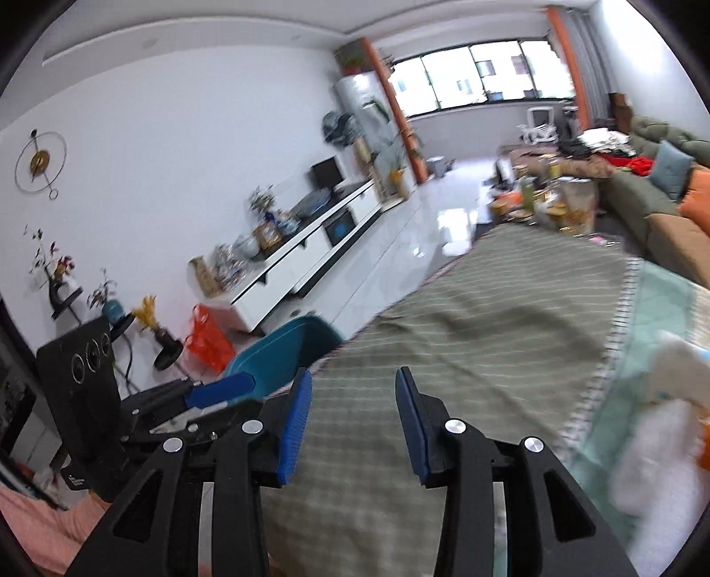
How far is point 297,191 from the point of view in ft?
7.316

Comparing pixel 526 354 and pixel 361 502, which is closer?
pixel 361 502

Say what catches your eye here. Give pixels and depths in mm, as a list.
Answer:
- orange bag [206, 339]: 1412 mm

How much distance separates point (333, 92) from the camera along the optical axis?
2544 millimetres

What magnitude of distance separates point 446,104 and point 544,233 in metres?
4.594

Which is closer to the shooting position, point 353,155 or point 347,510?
point 347,510

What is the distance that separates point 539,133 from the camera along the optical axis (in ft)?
7.612

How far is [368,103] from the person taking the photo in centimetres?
247.8

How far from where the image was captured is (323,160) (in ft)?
8.165

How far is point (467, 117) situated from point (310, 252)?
350.2 centimetres

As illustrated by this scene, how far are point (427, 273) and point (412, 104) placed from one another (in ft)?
12.396

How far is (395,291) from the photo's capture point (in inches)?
62.01

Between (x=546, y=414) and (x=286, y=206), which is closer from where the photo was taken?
(x=546, y=414)

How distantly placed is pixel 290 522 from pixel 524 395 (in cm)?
18.7

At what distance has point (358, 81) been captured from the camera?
2.341m

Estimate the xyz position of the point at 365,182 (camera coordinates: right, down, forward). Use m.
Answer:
(0.147, -1.257, 2.590)

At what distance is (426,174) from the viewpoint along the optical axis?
3.178 meters

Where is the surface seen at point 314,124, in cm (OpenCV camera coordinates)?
(-37.4, -186.9, 235.0)
